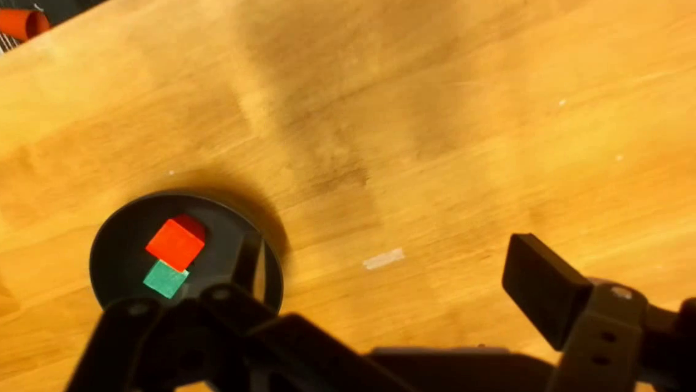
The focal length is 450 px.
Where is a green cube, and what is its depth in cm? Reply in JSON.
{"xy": [164, 280], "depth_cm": 45.4}
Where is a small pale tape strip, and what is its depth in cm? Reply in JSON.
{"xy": [383, 258], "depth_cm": 45.7}
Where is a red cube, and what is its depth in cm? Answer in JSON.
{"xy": [175, 244], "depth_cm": 43.5}
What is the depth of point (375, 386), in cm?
7.5
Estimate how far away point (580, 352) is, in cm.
8.8
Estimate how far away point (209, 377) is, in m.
0.116
